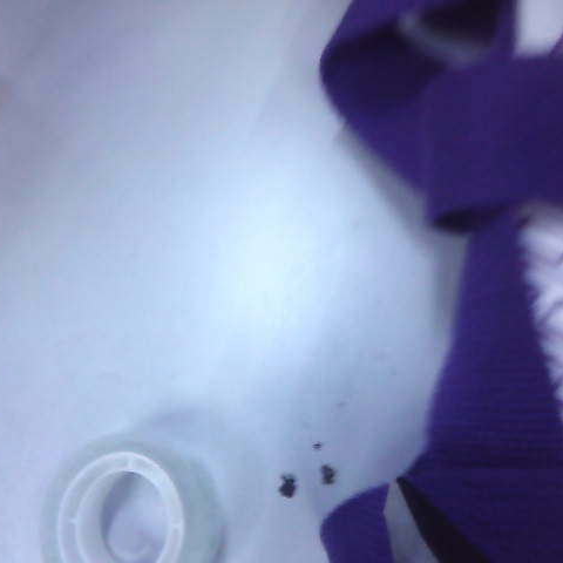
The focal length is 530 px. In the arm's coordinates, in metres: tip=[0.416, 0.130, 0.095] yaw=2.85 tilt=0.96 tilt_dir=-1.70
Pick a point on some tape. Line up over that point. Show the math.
Tape: at (133, 500)
Going straight down, the gripper lands at: (254, 494)
Offset right in the image: about -0.037 m
Offset up in the image: about -0.002 m
Image right, in the arm's axes = (cos(yaw), sin(yaw)) = (cos(2.85), sin(2.85)) = (-0.958, 0.287)
Image up, in the arm's axes = (-sin(yaw), cos(yaw)) = (-0.287, -0.958)
Move = offset right * image right + offset up * image up = -0.037 * (-0.958, 0.287) + (-0.002) * (-0.287, -0.958) = (0.036, -0.009) m
New position = tip + move = (0.416, 0.130) + (0.036, -0.009) = (0.452, 0.121) m
Distance to move = sqrt(0.036^2 + (-0.009)^2) = 0.037 m
Lined up before the move (within 0.02 m)? 0.037 >= 0.02, so no
